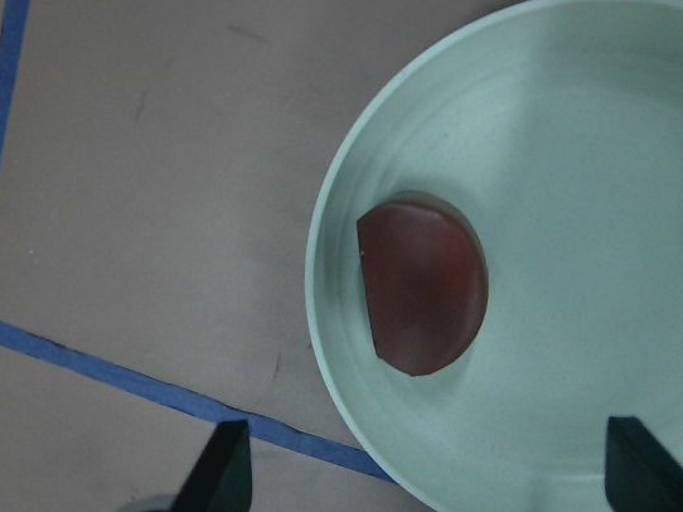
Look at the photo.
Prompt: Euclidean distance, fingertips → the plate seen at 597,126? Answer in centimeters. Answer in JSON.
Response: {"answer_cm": 12.5}

